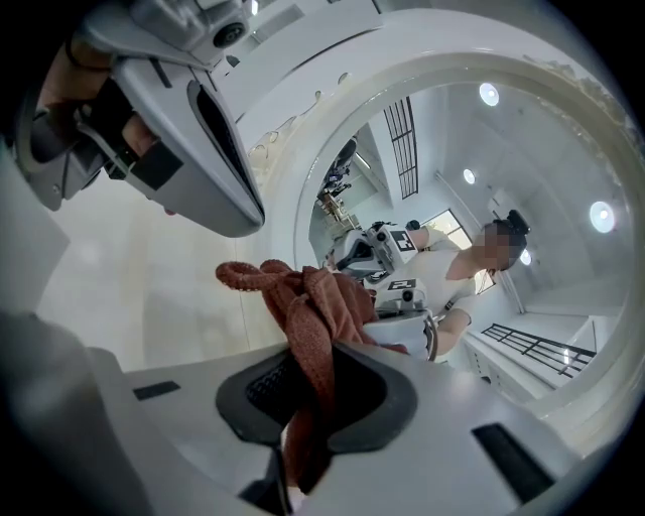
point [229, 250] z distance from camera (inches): 9.0
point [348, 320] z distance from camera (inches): 4.4
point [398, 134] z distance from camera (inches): 125.2
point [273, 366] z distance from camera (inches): 2.6
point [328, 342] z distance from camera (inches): 3.4
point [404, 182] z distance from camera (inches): 196.2
